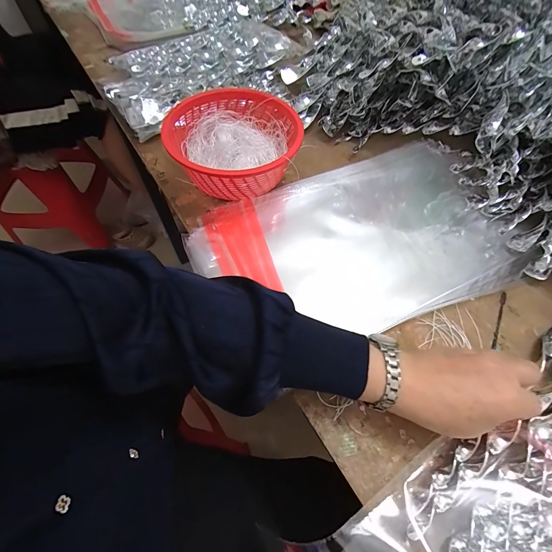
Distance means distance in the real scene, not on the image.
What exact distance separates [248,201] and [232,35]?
35.2 centimetres

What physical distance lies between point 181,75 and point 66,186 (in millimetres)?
794

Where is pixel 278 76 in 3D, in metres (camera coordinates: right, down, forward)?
(0.005, -0.378, 0.558)

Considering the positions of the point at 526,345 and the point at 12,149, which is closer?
the point at 526,345

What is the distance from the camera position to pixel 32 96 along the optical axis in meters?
0.859

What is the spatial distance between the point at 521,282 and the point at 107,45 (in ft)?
2.878

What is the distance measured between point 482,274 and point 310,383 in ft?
0.921

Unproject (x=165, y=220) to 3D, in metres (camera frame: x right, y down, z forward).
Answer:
(-0.472, -0.237, 1.256)

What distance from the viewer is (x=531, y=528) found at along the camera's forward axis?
0.235 meters

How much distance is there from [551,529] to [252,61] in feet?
2.323

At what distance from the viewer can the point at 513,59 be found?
0.380 metres

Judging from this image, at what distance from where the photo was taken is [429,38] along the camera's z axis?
390mm

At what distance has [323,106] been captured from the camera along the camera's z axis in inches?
19.72

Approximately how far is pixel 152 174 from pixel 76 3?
56.5 cm

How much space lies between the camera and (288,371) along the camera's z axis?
25.1cm

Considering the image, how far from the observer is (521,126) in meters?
0.390

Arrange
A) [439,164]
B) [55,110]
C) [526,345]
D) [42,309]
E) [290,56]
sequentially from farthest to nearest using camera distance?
[55,110]
[290,56]
[439,164]
[526,345]
[42,309]

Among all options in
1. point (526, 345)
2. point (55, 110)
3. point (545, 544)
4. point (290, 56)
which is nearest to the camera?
point (545, 544)

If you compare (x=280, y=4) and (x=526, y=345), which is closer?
(x=526, y=345)

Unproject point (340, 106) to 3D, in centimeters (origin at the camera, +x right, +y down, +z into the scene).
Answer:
(10.6, -27.7, 48.0)

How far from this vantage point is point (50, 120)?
2.469ft

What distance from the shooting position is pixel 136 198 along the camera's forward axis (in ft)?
4.066

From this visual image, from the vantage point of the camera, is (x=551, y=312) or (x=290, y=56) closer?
(x=551, y=312)
